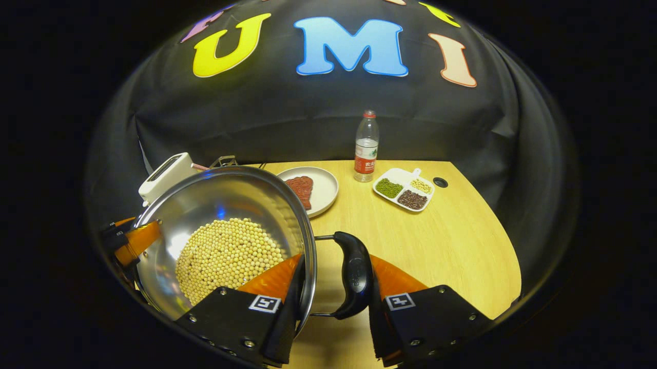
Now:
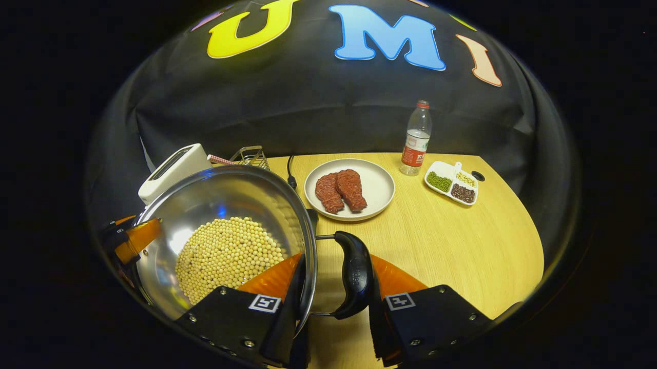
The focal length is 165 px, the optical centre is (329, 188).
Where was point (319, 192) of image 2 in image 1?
hidden
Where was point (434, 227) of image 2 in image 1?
[370, 230]
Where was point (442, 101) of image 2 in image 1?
[405, 108]
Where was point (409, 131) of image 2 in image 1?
[358, 140]
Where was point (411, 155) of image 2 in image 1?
[360, 163]
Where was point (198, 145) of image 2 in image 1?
[186, 154]
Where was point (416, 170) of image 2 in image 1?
[368, 177]
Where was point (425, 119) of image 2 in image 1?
[372, 128]
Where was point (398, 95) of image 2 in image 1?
[356, 106]
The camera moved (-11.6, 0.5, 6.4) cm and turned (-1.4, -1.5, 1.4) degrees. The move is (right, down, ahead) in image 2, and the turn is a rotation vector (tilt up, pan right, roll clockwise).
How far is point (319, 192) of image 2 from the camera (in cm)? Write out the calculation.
In image 1: hidden, so can't triangulate
Depth ≈ 35.0 cm
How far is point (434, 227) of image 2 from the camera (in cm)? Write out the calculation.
In image 1: (370, 230)
Lens distortion: too large to triangulate
Depth ≈ 28.4 cm
